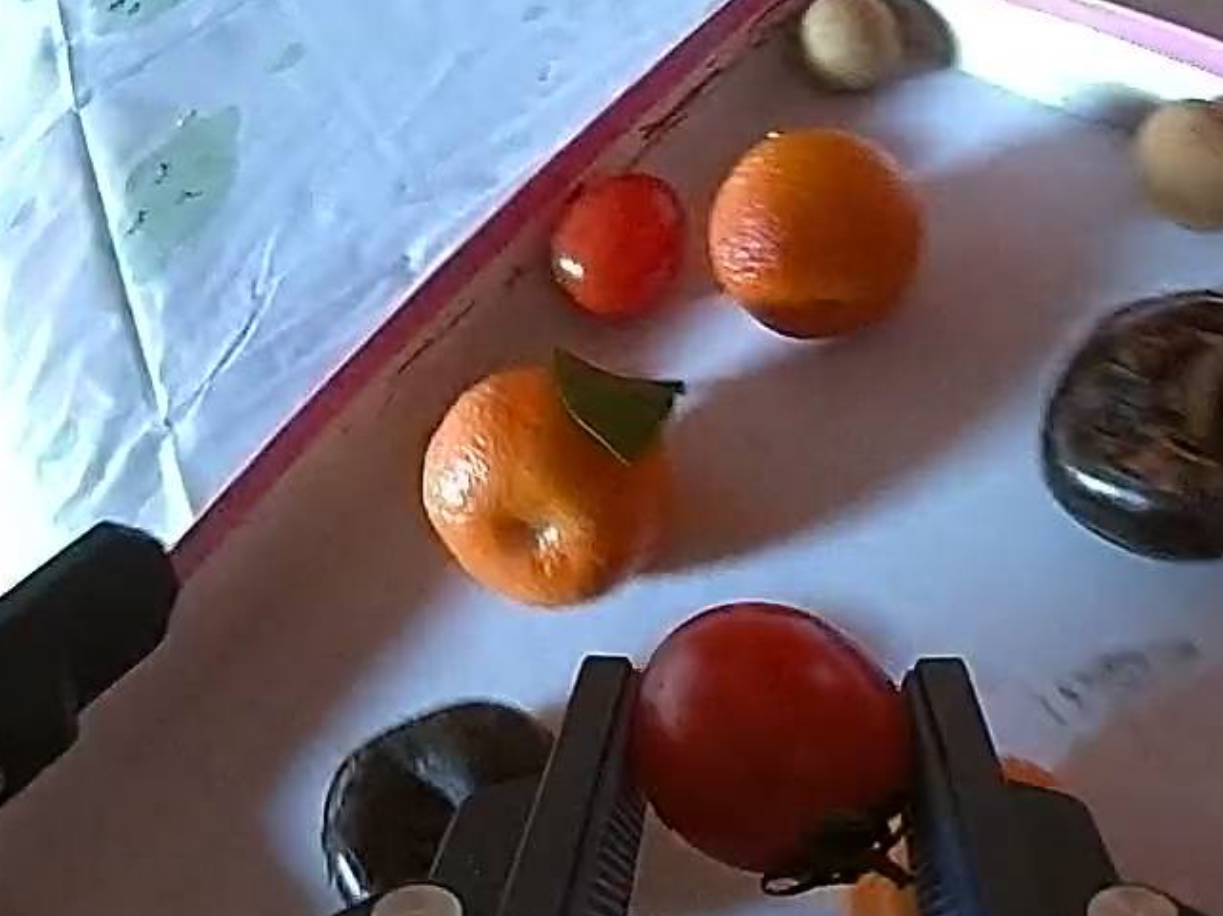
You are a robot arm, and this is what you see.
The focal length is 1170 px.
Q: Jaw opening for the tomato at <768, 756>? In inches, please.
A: ~1.0 inches
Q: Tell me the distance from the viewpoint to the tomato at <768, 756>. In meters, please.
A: ~0.103 meters
